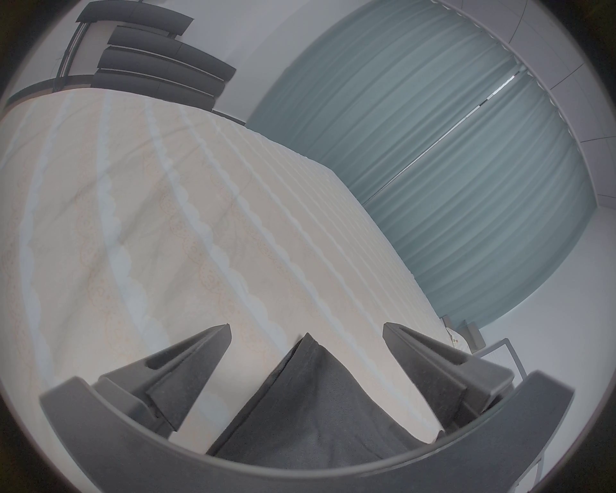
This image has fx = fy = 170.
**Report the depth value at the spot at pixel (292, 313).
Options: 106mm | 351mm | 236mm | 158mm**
158mm

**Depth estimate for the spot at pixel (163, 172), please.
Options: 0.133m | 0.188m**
0.133m

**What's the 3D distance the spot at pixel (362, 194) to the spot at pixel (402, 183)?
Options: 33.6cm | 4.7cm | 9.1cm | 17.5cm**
33.6cm

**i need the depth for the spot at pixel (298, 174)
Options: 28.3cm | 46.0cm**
46.0cm

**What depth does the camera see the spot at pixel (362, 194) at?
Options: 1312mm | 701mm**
1312mm

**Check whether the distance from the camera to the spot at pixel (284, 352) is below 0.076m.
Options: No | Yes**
No

